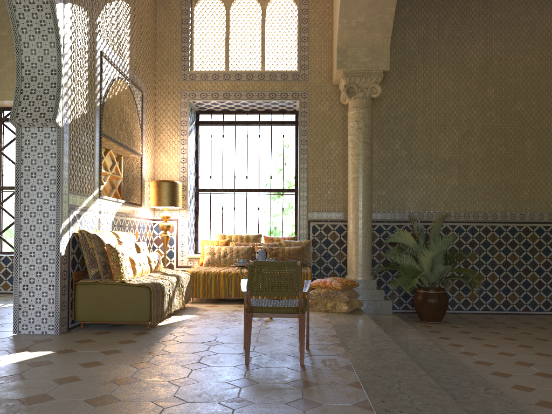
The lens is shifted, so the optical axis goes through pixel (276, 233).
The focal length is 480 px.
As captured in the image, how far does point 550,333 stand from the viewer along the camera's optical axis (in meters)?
9.43

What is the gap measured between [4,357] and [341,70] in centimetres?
880

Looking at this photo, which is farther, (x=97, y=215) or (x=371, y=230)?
(x=371, y=230)

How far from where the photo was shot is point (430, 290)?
10404mm

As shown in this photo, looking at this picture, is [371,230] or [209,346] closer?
[209,346]

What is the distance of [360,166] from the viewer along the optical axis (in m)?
11.1

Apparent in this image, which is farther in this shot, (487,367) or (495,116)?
(495,116)

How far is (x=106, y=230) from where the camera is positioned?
886 cm

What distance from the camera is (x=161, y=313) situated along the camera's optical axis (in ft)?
25.9

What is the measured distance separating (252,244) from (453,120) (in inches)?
233

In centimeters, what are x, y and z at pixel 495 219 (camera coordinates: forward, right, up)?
(1188, 547, 35)

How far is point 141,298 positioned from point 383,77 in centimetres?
741

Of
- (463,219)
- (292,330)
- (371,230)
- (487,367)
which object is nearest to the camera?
(487,367)

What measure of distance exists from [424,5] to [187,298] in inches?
364

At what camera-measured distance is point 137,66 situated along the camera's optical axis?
10.8 metres

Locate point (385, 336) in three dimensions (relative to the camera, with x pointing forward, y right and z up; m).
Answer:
(7.28, 1.66, -1.56)

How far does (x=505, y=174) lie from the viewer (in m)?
11.9

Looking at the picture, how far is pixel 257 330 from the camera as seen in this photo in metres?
7.59

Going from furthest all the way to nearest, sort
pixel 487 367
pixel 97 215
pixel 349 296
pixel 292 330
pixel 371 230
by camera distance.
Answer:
pixel 371 230, pixel 349 296, pixel 97 215, pixel 292 330, pixel 487 367

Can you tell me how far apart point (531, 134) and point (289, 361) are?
31.6 feet

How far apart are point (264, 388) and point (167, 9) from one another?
35.4 ft

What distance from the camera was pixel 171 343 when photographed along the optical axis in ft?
21.8

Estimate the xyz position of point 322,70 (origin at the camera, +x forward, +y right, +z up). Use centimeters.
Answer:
(1207, 117, 413)
